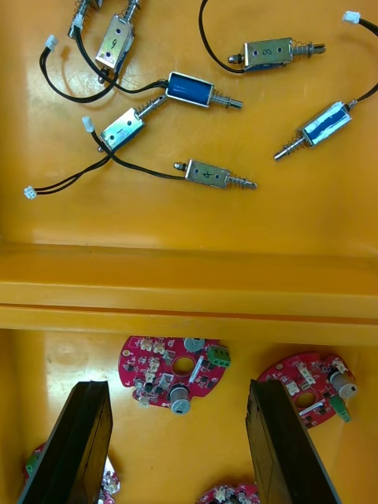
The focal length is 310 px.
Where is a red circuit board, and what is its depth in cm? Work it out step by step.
Position in the image: (155, 361)
Endpoints: (119, 370), (222, 374)
Span in pixels = √((222 − 119)² + (374 − 370)²) = 103 px
True span ≈ 8.8 cm
Depth = focal length × true span / span in pixels = 310 × 8.8 / 103 = 26.5 cm
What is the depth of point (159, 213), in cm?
23.6
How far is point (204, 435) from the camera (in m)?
0.288
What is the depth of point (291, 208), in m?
0.234
